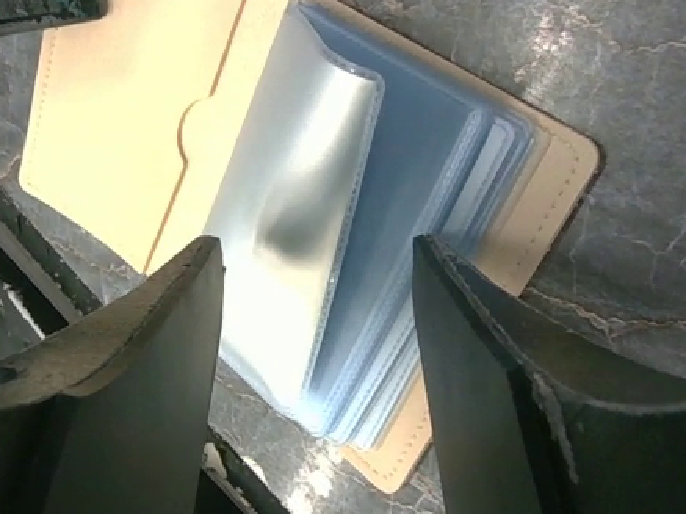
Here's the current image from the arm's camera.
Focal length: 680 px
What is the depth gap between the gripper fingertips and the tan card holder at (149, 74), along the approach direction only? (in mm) Approximately 69 millimeters.
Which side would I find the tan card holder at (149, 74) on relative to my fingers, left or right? I'm going with left.
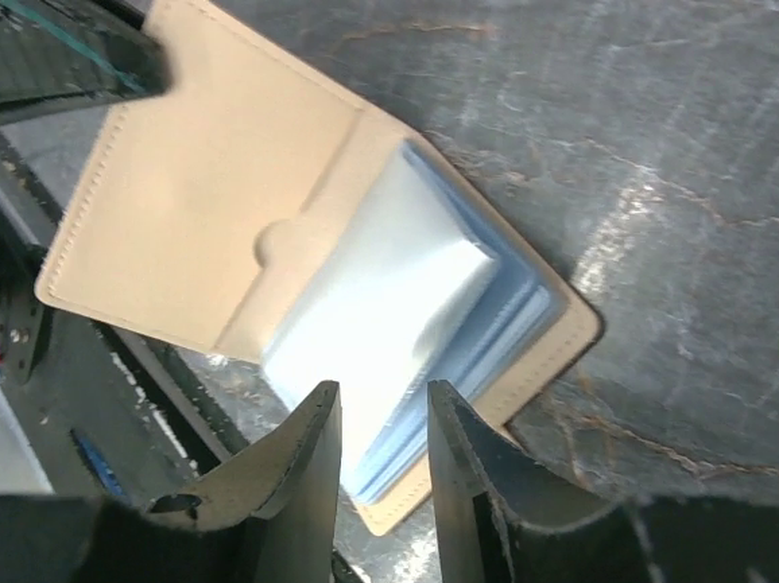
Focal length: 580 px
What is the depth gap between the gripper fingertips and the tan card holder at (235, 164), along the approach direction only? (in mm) Approximately 65 millimeters.
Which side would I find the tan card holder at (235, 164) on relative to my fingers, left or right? I'm going with left.
